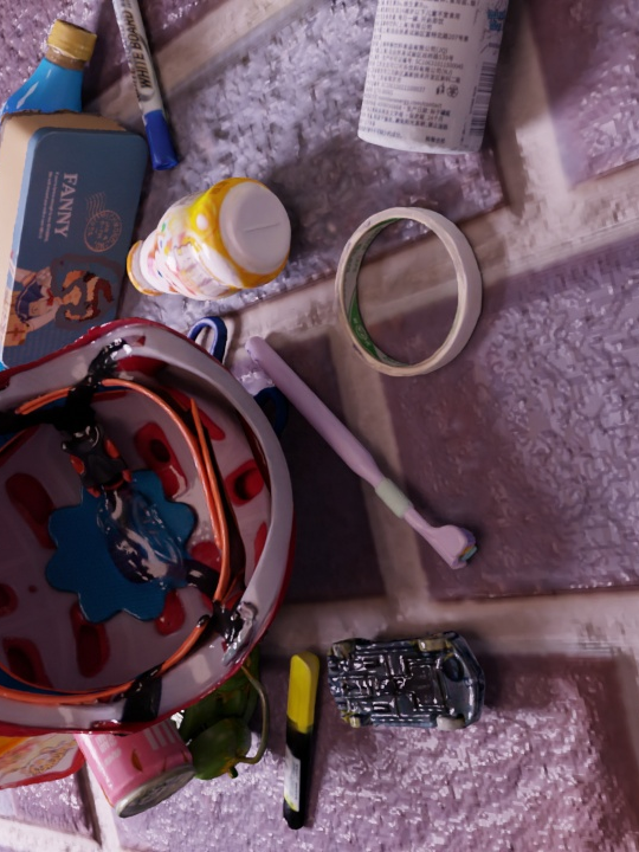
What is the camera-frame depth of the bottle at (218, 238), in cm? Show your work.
Edge pixels: (130, 282), (288, 215)
True size parallel to the image plane ≈ 10.1 cm
Apparent size = sqrt((288 - 130)^2 + (282 - 215)^2) = 172 px
Focal length ≈ 1090 px
Depth = focal length * true size / apparent size = 1090 * 10.1 / 172 = 64.0 cm
